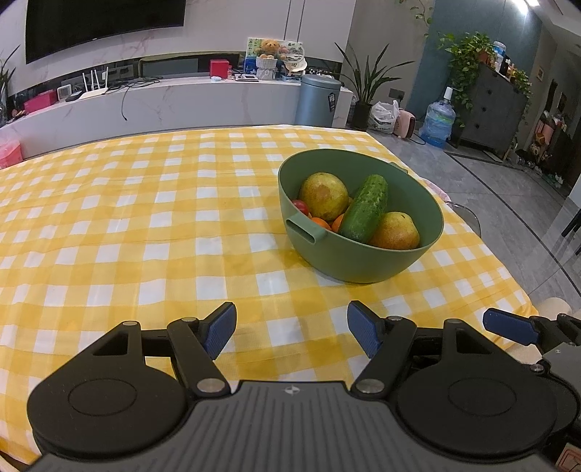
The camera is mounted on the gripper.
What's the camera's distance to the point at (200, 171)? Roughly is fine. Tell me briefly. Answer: The point at (200, 171) sits about 41 cm away.
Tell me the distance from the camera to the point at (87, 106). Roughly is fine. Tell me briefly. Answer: It's 112 cm away.
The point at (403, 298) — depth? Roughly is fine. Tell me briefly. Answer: 28 cm from the camera.
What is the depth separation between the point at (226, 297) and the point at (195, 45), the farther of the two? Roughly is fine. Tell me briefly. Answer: Depth difference is 109 cm.
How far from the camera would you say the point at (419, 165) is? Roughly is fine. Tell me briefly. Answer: About 164 cm from the camera.
